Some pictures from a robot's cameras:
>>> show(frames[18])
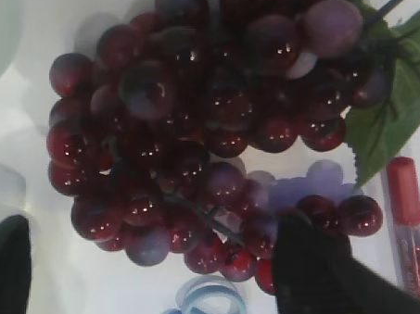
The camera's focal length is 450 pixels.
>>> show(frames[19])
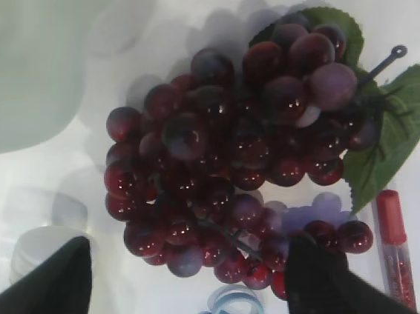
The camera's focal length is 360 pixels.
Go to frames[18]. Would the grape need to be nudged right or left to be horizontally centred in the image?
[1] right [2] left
2
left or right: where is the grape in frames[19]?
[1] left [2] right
2
